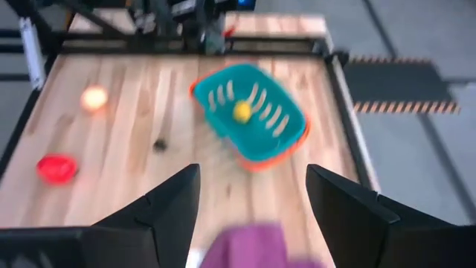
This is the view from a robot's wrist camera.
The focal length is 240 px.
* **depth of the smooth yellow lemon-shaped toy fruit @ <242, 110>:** 55.8 cm.
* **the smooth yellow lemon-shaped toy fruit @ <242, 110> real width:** 4.3 cm.
